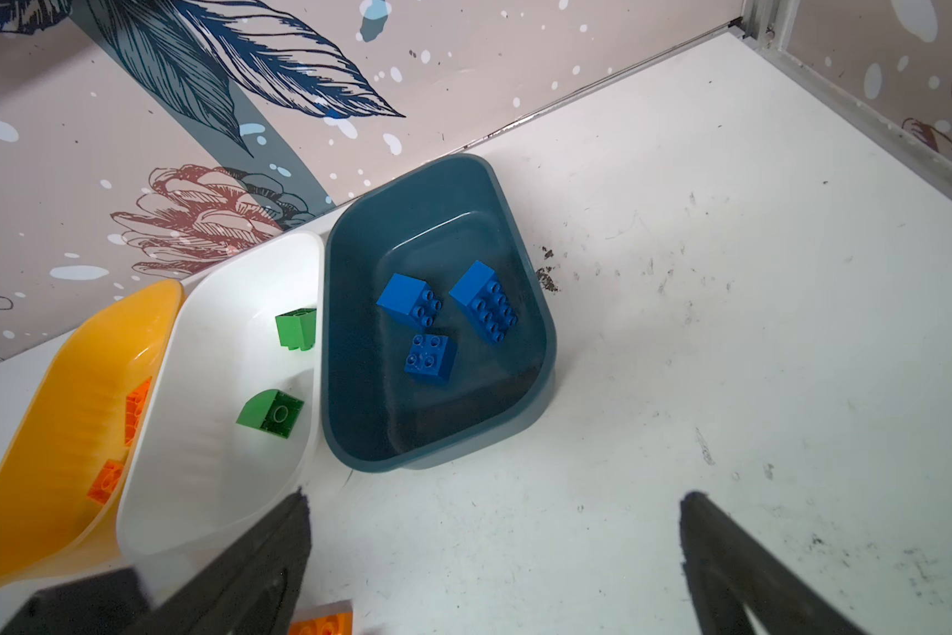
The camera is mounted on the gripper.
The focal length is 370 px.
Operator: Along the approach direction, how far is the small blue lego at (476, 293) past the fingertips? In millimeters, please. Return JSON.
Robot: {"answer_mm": 171}
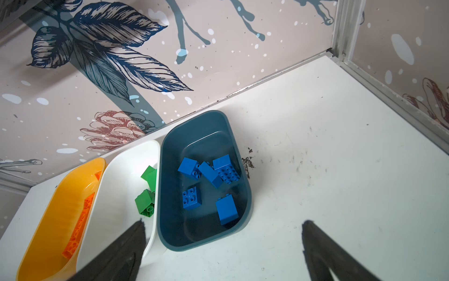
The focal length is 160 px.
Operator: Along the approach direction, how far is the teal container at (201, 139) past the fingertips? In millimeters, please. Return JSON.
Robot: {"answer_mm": 299}
